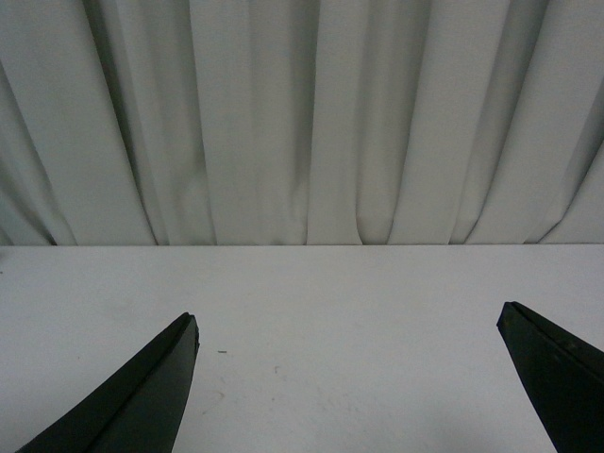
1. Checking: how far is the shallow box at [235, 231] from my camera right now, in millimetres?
I can't tell, because I don't see any shallow box.
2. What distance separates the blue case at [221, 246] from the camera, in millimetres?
This photo doesn't show any blue case.
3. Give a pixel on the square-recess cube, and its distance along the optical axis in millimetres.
I can't tell, because I don't see any square-recess cube.
